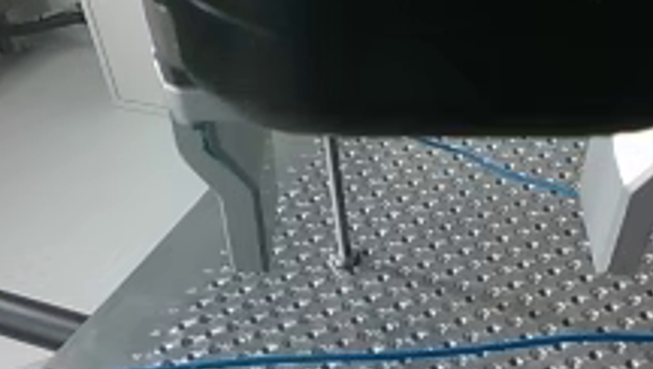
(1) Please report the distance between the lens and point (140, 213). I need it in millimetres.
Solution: 1875 mm
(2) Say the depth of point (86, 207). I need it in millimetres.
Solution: 1917 mm
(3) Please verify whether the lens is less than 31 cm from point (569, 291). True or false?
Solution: false
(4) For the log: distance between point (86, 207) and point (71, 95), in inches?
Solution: 18.6 in
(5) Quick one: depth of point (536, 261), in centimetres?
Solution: 58.0 cm
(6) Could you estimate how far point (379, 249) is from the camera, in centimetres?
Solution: 61.0 cm
